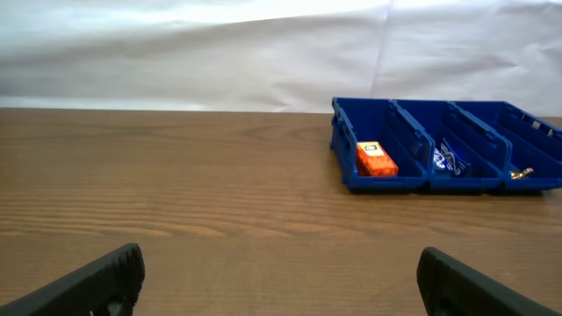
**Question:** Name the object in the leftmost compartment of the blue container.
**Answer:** small orange-red box

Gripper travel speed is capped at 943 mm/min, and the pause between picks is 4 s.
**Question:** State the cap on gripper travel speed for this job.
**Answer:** The gripper travel speed is capped at 943 mm/min.

**Question:** Report the depth value at the tray located at (347, 166). (in cm) Number only.
**Answer:** 38.0

**Question:** please estimate depth for pixel (325, 283)
(in cm) Number only.
**Answer:** 27.0

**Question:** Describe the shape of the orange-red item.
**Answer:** It is a rectangular block shape.

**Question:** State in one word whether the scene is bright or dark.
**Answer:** Bright

**Question:** Going by depth from the camera, is pixel (292, 67) the nearer one relative to pixel (558, 217)? Return a boolean.
**Answer:** false

